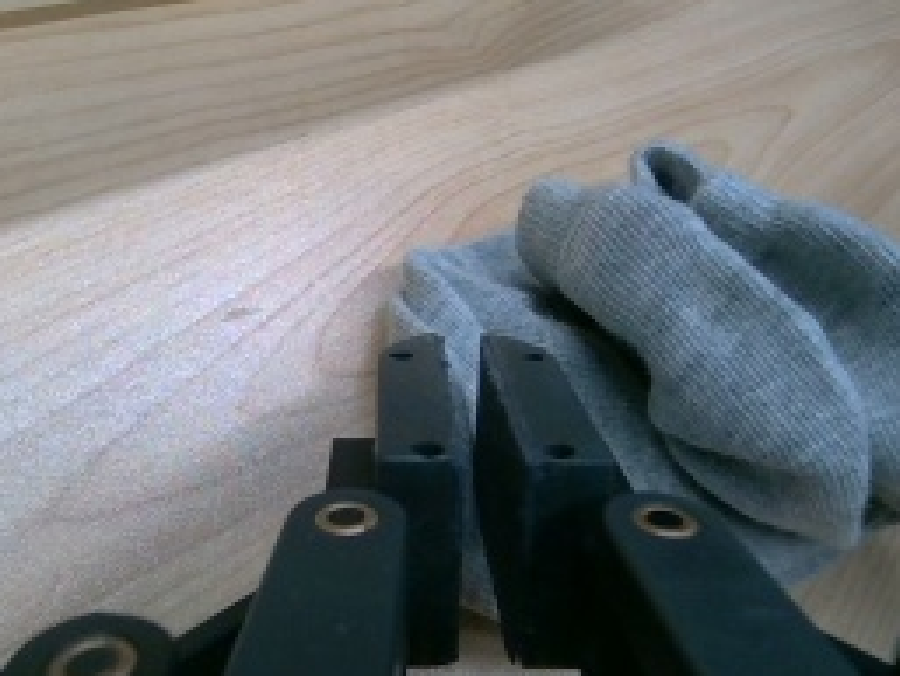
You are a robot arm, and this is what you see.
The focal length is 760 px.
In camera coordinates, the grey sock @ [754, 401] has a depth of 0.095m.
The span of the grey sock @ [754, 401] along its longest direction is 0.057m.
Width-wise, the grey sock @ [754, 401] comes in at 0.021m.
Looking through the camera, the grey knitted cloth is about 0.093m away.
